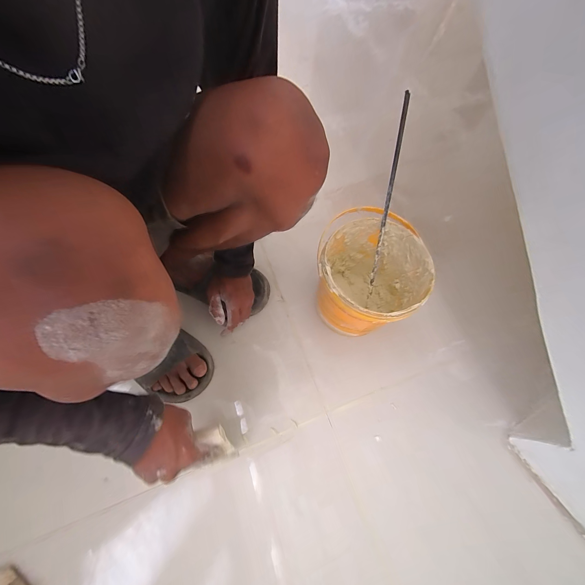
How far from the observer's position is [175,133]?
21.3 cm

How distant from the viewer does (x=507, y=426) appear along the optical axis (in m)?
0.48

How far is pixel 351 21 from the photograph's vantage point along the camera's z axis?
3.541ft

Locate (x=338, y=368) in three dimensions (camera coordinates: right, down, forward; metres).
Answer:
(0.097, 0.161, 0.529)

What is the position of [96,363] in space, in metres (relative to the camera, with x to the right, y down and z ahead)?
(-0.100, 0.036, 0.128)

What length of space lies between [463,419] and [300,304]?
1.309ft

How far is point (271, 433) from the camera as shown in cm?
46.7

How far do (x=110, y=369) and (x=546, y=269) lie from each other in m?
0.44

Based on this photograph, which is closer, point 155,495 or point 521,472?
point 521,472

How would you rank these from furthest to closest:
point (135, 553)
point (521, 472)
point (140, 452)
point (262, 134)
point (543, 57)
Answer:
point (135, 553) → point (521, 472) → point (140, 452) → point (543, 57) → point (262, 134)

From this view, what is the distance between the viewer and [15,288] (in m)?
0.10

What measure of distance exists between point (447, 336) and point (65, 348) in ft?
2.02

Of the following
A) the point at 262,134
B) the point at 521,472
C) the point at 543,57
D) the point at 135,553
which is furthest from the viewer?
the point at 135,553

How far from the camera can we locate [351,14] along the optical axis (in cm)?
108.1

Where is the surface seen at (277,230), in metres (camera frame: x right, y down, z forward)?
(-0.018, -0.074, 0.300)

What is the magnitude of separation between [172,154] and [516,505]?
0.73 metres

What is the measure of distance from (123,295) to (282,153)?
0.16 m

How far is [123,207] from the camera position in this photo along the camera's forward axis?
137 millimetres

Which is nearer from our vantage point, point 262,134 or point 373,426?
point 262,134

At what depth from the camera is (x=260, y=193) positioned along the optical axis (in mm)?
227

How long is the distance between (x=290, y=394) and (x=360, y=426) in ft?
0.48

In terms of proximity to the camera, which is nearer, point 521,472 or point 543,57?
point 543,57

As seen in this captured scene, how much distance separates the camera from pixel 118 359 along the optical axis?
0.443ft
